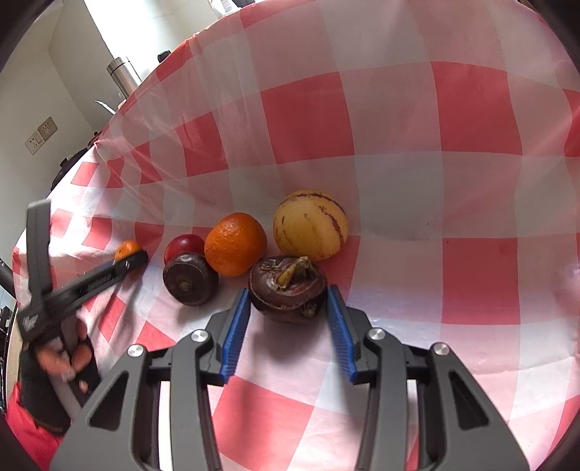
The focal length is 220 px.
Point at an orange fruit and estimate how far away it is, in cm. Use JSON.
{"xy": [236, 242], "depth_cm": 13.9}
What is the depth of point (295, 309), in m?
0.108
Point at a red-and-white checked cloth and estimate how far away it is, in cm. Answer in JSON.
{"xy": [435, 116], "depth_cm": 9.3}
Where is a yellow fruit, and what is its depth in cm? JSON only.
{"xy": [311, 224], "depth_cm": 12.5}
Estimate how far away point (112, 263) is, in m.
0.163
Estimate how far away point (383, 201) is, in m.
0.134
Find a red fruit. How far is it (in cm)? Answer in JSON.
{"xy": [186, 242], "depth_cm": 17.0}
